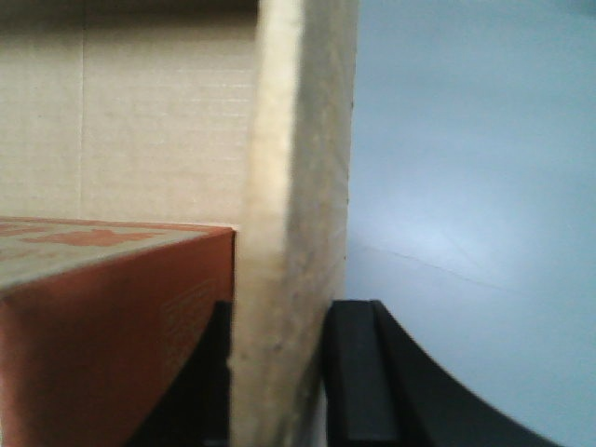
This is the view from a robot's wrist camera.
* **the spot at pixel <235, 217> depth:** 0.27 m.
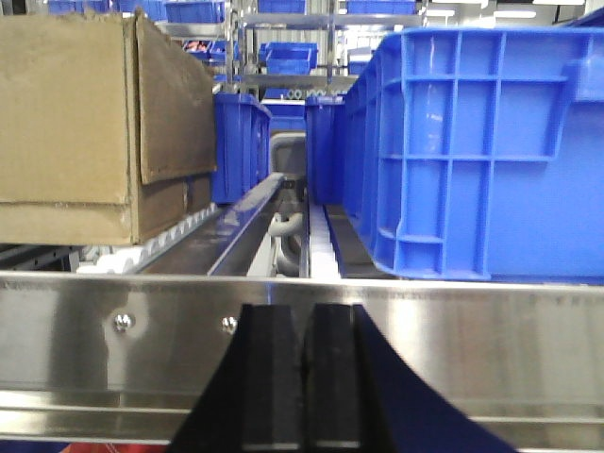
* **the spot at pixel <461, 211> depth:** 0.31 m.
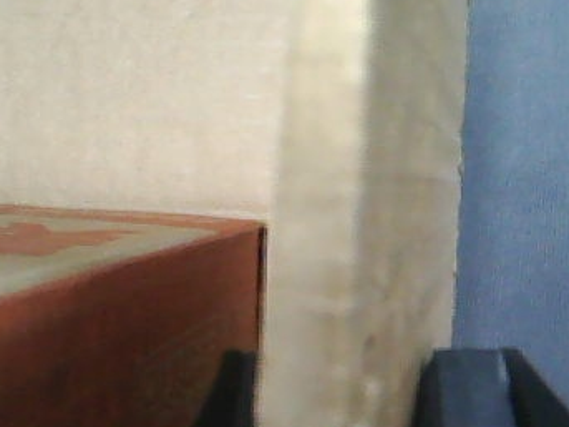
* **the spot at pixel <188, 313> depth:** 0.19 m.
